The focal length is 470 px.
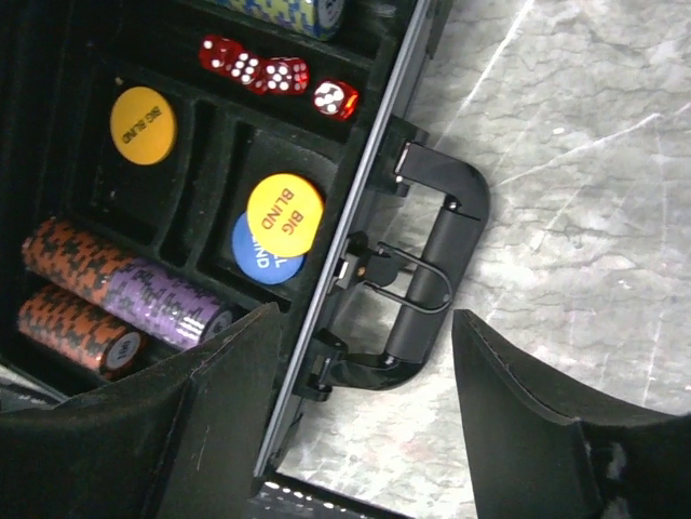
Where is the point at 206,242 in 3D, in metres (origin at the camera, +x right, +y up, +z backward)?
(-0.085, 0.010, -0.297)

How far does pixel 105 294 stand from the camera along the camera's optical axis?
11.58 inches

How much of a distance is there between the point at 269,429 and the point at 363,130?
0.167 meters

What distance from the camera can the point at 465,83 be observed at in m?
0.246

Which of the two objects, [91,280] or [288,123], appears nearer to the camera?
[288,123]

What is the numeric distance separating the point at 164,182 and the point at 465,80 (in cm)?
19.7

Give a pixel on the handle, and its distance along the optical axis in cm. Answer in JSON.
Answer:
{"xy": [435, 271], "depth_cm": 24.2}

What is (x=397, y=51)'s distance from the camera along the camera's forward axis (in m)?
0.212

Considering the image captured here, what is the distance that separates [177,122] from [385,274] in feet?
0.535

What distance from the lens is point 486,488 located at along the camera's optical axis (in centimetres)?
9.0

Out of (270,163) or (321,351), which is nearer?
(321,351)

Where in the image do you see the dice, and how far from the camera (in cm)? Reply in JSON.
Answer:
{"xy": [272, 72], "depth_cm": 25.3}

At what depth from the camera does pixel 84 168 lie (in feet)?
1.048

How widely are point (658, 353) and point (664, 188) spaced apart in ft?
0.284

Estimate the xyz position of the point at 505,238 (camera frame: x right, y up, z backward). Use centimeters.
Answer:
(8.9, 1.2, -25.2)

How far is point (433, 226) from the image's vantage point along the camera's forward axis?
24.7 centimetres

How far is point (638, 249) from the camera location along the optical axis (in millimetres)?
231

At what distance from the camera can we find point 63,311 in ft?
1.037

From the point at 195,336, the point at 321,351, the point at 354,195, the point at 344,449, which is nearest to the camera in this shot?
the point at 354,195
